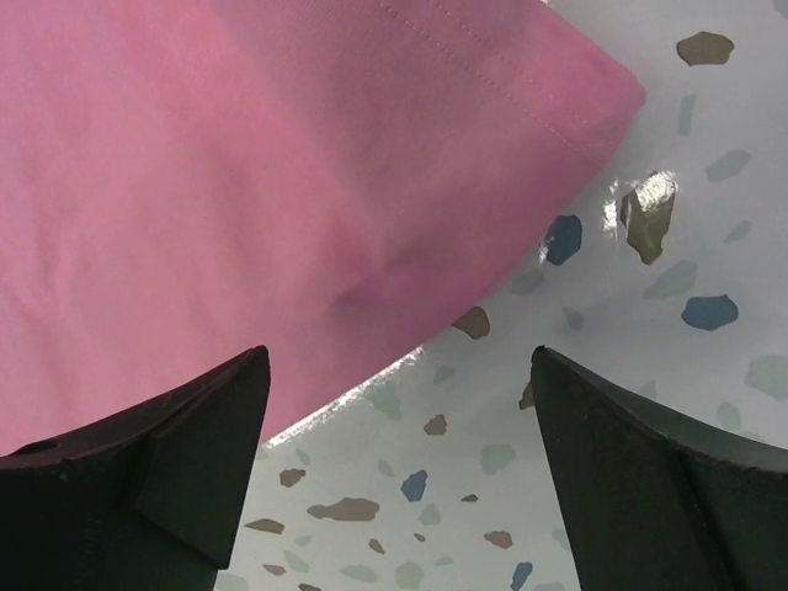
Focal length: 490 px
Is the gripper to the left of the cloth at column 304, row 179 in the image?
(a) Yes
(b) No
Answer: (b)
Along the direction of approach, how far does the cloth at column 304, row 179 lie ahead of the tips?
(a) 102 millimeters
(b) 206 millimeters
(c) 51 millimeters
Answer: (c)
